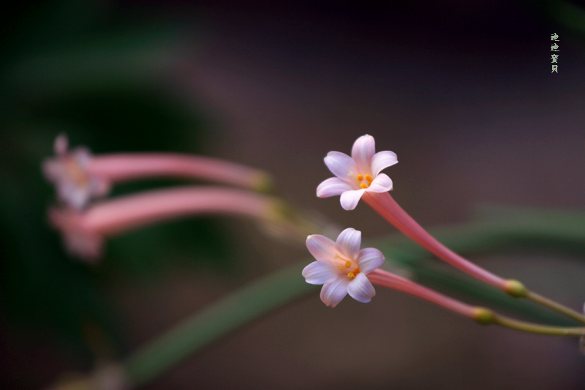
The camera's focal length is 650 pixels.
The distance from the camera to the spot at (352, 241) comes out to 122mm.
The distance from the camera to the pink flower located at (357, 173) comes out to 133mm.
The distance from the camera to the spot at (578, 24) comes out to 148mm.
The distance from the camera to the flower petal located at (320, 272) comes out to 127mm.
The distance from the camera to the spot at (584, 69) comes out to 159mm.
The distance from the camera to the spot at (365, 153) comes out to 130mm.
